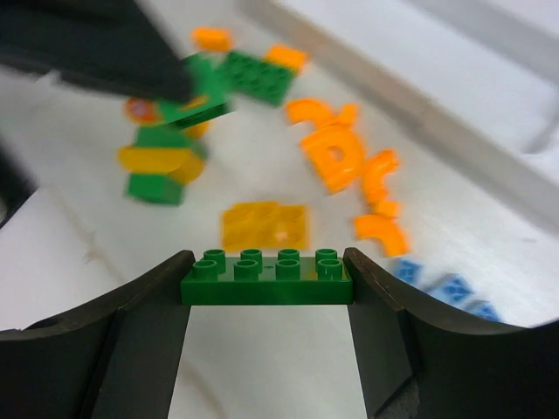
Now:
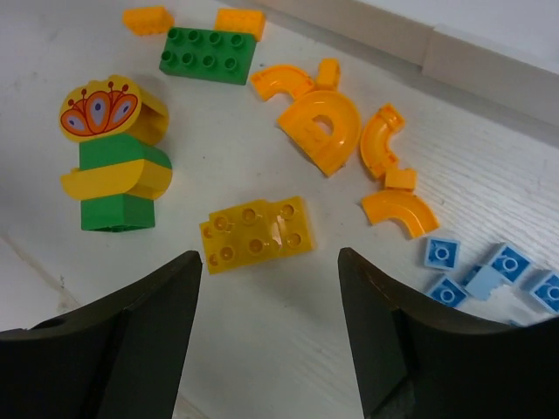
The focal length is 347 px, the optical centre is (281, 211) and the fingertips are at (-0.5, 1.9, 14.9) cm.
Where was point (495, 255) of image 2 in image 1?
[447, 282]
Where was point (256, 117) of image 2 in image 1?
[284, 135]
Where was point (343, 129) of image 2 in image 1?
[350, 160]
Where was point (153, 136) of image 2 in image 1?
[197, 132]
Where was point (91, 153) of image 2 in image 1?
[147, 135]
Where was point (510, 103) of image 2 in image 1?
[482, 169]
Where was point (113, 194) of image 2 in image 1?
[157, 172]
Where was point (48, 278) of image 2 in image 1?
[81, 232]
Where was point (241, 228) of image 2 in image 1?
[255, 220]
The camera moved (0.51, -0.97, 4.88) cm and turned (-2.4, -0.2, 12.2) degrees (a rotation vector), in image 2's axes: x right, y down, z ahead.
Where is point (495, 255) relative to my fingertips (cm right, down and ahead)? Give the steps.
In image 1: (447, 282)
Lens distortion: small
With the camera's turn undone = (447, 282) rotated by (2.4, 0.2, -12.2) degrees = (457, 231)
Disparity in x = 457 − 495 = -38 px
Pixels from centre = 457 − 281 = 176 px
Depth = (focal length × move right − pixels from centre × move ahead) ÷ disparity = (347 × 0.51 − 176 × 4.88) ÷ (-38) = (176.97 − 858.88) ÷ (-38) = -681.91 ÷ (-38) = 17.9 cm
Right of the camera ≈ 11.2 cm
Down from the camera ≈ 2.3 cm
Offset = (right, down, depth) − fingertips = (11.2, 2.3, 17.9) − (-0.5, 1.9, 14.9) = (11.7, 0.4, 3.0) cm
Between the fingers? no
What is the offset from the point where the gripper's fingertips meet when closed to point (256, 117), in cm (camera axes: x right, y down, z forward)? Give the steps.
In image 1: (284, 135)
Lens distortion: small, but there's too little parallax to triangulate reliably
Depth ≈ 22.5 cm
Right of the camera = (x − centre x) × depth ÷ focal length = (256 − 281) × 22.5 ÷ 347 = -1.6 cm
Down from the camera = (y − centre y) × depth ÷ focal length = (117 − 211) × 22.5 ÷ 347 = -6.1 cm
Offset = (right, down, depth) − fingertips = (-1.6, -6.1, 22.5) − (-0.5, 1.9, 14.9) = (-1.1, -8.0, 7.6) cm
Between the fingers? no
